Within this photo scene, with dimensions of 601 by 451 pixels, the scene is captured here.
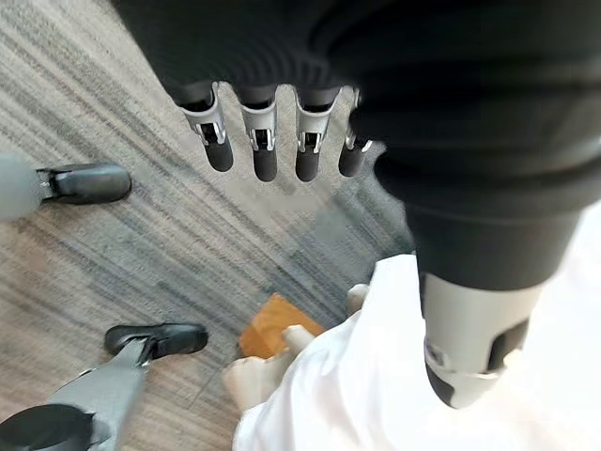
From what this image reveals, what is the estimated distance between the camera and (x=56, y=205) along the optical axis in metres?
0.519

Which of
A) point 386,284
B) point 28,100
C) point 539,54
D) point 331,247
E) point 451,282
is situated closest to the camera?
point 539,54

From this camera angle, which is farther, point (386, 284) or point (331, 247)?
point (331, 247)

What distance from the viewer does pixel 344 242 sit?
28.83 inches

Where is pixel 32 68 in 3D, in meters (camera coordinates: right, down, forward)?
(-0.460, -0.293, 0.486)

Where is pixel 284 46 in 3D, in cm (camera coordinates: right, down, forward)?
(-0.5, -4.0, 6.0)

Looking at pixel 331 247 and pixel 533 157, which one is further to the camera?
pixel 331 247

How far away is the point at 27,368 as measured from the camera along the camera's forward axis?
528 millimetres

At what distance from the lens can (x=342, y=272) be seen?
2.436ft

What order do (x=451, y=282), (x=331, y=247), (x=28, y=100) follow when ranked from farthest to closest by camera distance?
(x=331, y=247)
(x=28, y=100)
(x=451, y=282)

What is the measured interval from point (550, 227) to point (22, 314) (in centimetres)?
73.1

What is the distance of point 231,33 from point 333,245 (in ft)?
2.198

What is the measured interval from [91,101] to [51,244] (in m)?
0.263

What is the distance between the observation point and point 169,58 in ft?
0.245

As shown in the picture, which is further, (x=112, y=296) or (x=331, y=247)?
(x=331, y=247)

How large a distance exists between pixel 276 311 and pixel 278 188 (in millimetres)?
277

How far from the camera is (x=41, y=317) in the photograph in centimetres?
52.9

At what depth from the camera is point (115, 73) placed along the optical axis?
1.727 ft

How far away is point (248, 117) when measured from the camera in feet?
0.507

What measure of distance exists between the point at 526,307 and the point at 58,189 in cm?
62.9

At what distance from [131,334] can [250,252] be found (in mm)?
269

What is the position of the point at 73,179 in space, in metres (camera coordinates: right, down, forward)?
(-0.389, -0.104, 0.491)

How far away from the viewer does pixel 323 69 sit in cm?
6.5
